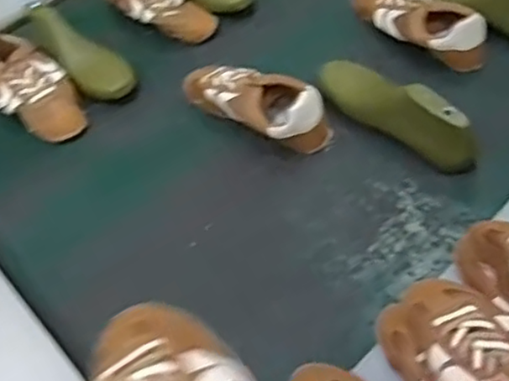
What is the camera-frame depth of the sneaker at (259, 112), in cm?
91.0
